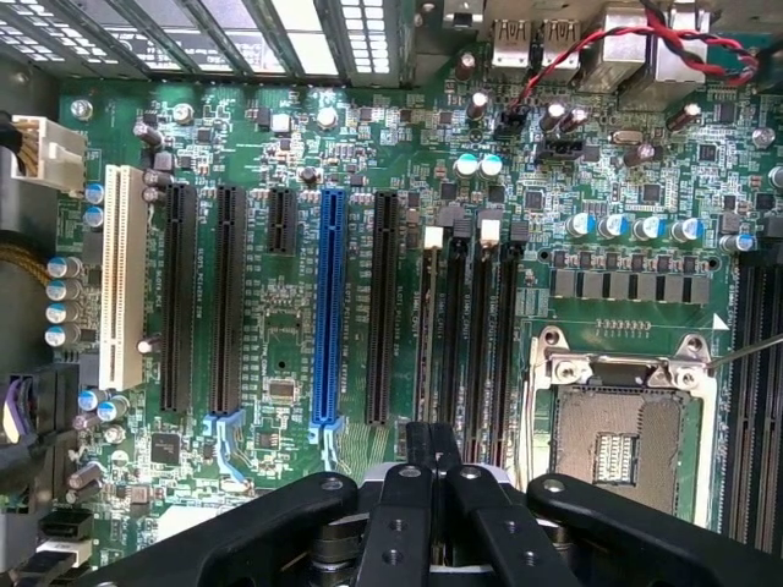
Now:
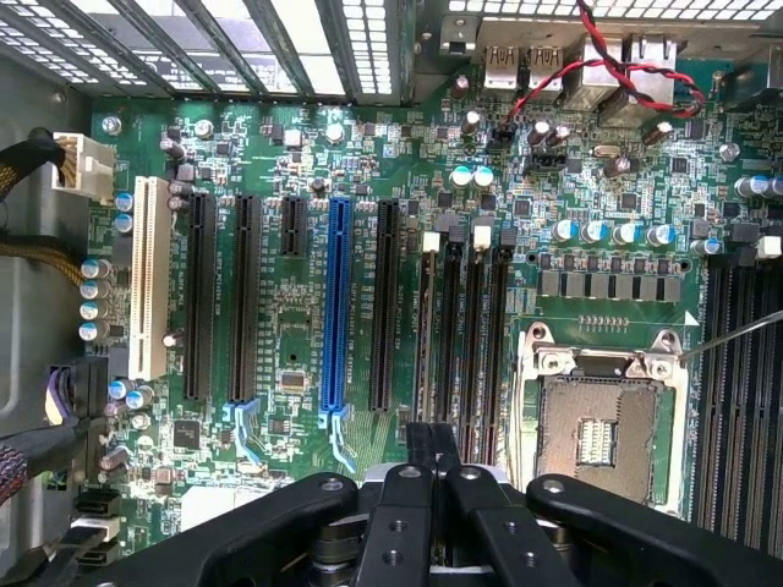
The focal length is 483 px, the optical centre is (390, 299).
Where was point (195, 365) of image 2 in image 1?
[173, 373]
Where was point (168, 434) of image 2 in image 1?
[145, 449]
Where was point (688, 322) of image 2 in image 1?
[716, 326]
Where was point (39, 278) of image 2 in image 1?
[2, 278]
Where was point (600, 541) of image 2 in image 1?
on the gripper
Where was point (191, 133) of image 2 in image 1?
[169, 118]
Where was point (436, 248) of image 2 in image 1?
[438, 245]
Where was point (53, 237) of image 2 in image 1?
[15, 233]
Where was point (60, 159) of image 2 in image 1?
[16, 143]
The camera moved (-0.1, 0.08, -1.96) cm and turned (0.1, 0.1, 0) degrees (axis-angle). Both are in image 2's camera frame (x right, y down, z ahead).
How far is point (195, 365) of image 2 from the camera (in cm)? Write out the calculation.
Match in image 1: (173, 373)
Lens distortion: small
Corrected for the turn = (173, 373) rotated by (-0.1, -0.1, 0) degrees = (172, 374)
Parallax in x = 172 - 195 = -23 px
Pixels from centre = 172 - 390 = -218 px
Depth = (focal length * move right - pixels from centre * move ahead) / parallax = (483 * (-0.1) - (-218) * (-1.96)) / (-23) = (-48.3 - 427.28) / (-23) = -475.58 / (-23) = 20.7 cm
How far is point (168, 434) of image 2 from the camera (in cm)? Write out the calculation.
Match in image 1: (145, 449)
Lens distortion: small
Corrected for the turn = (145, 449) rotated by (-0.1, -0.1, 0) degrees = (144, 450)
Parallax in x = 144 - 168 = -24 px
Pixels from centre = 144 - 390 = -246 px
Depth = (focal length * move right - pixels from centre * move ahead) / parallax = (483 * (-0.1) - (-246) * (-1.96)) / (-24) = (-48.3 - 482.16) / (-24) = -530.46 / (-24) = 22.1 cm
